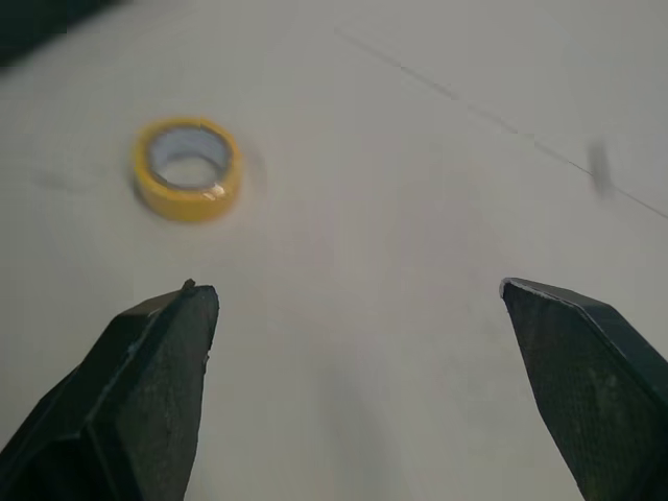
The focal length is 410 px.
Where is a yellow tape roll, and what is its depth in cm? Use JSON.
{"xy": [170, 140], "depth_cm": 18.6}
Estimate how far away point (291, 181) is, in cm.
19.8
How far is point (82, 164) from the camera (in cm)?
17.4
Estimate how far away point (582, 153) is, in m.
0.27
